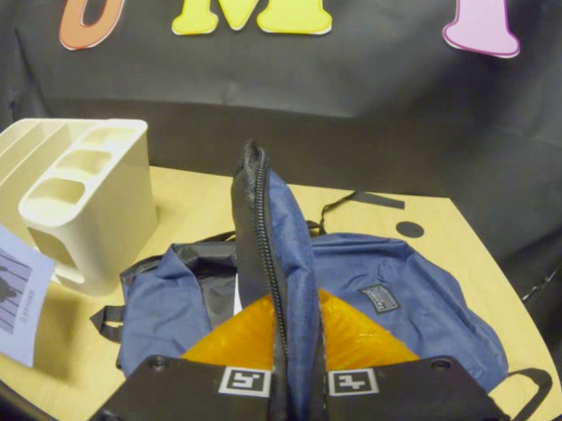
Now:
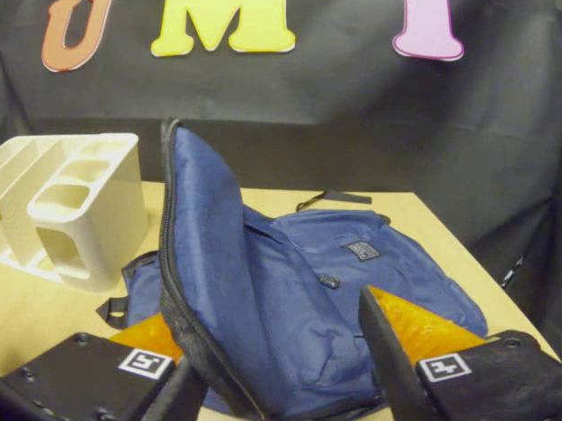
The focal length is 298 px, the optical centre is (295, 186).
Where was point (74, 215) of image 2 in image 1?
[68, 217]
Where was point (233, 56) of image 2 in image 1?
[261, 37]
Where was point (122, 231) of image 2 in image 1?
[125, 228]
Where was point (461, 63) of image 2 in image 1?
[514, 62]
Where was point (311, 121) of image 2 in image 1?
[346, 114]
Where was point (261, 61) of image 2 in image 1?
[292, 43]
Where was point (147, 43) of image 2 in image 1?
[168, 20]
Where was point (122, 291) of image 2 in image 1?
[119, 299]
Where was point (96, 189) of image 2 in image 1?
[93, 186]
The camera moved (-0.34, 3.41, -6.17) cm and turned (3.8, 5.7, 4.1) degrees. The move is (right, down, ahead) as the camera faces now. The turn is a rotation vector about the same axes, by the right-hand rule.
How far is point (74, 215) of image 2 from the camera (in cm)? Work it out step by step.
Same point in image 1: (68, 217)
Lens distortion: too large to triangulate
Estimated depth ~ 25.9 cm
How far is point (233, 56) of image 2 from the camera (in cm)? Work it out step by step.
Same point in image 1: (261, 37)
Lens distortion: too large to triangulate
Estimated depth ~ 59.6 cm
